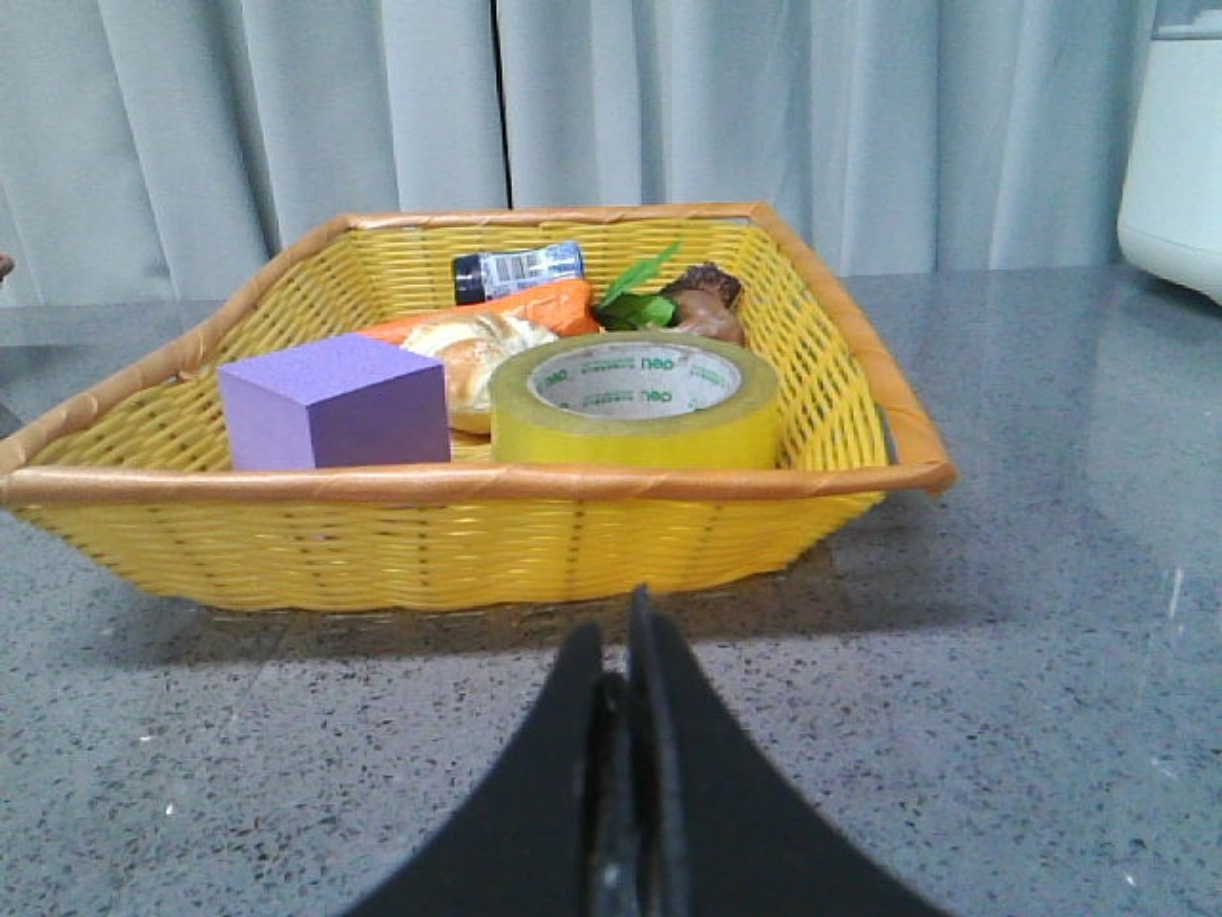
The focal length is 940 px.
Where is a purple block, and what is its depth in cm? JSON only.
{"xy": [350, 400], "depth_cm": 33.1}
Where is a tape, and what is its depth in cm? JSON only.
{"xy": [652, 400], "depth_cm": 40.3}
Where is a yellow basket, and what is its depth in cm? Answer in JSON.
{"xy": [210, 549], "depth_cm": 29.4}
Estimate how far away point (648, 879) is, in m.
0.088
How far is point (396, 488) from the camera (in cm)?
26.4
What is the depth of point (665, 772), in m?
0.077
